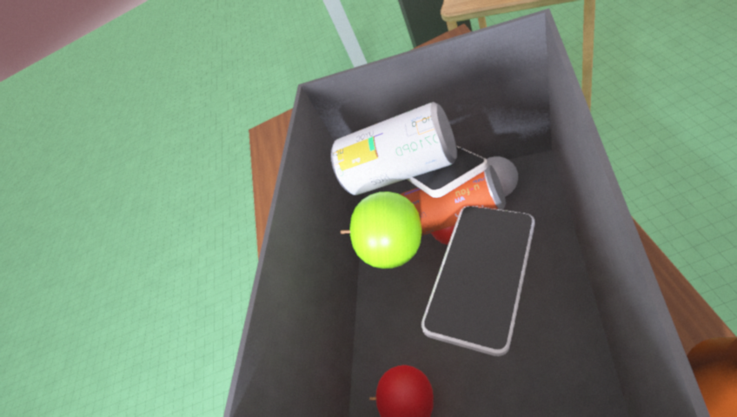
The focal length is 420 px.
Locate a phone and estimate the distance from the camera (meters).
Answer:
(481, 281), 0.369 meters

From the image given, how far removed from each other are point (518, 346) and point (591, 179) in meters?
0.208

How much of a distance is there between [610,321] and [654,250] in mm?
135

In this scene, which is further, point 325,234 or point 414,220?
point 325,234

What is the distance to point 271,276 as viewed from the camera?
0.395 metres

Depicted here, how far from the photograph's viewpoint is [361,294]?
583 millimetres

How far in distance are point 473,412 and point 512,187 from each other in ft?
0.918

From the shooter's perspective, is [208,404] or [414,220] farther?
[208,404]

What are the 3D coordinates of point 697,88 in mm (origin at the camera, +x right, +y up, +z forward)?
(1050, 384, 1355)

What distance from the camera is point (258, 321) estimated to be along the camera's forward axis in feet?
1.194

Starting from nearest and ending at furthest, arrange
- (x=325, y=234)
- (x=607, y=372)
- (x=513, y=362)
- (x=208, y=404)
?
1. (x=607, y=372)
2. (x=513, y=362)
3. (x=325, y=234)
4. (x=208, y=404)

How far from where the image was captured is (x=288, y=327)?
40.6 cm

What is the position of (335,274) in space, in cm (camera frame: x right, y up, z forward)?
(-4.2, -8.3, 52.9)

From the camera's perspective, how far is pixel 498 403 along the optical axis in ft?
1.467

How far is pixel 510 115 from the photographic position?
0.559 metres

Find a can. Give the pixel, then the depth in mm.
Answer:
(395,149), 423 mm

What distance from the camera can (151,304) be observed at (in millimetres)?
1687

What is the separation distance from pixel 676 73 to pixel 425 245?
4.441 ft

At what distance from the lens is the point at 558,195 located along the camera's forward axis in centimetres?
56.2
